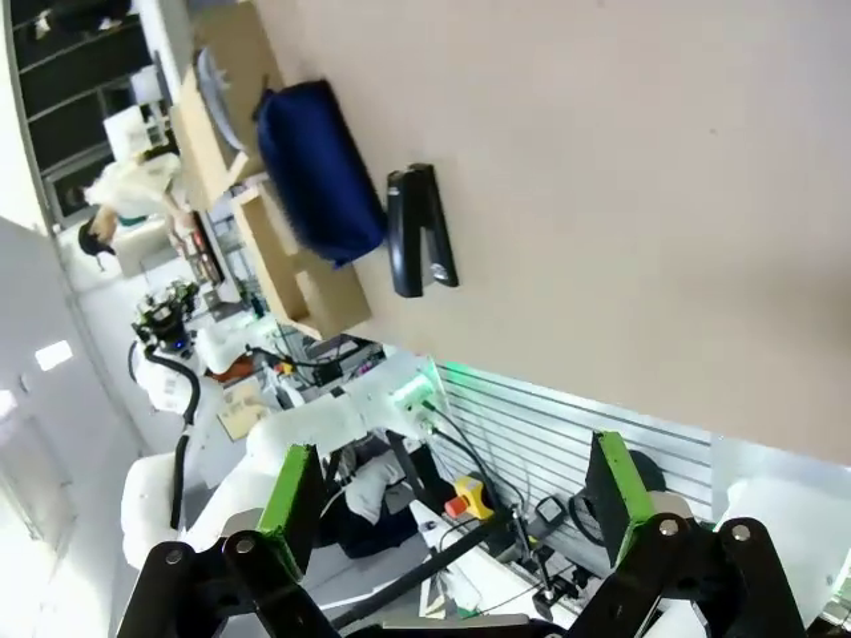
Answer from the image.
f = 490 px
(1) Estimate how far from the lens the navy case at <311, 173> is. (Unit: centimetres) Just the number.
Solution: 50.2
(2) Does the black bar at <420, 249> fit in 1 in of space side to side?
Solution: No
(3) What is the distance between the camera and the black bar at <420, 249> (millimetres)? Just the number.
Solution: 426
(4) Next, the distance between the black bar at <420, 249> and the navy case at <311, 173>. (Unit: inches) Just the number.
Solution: 6.8
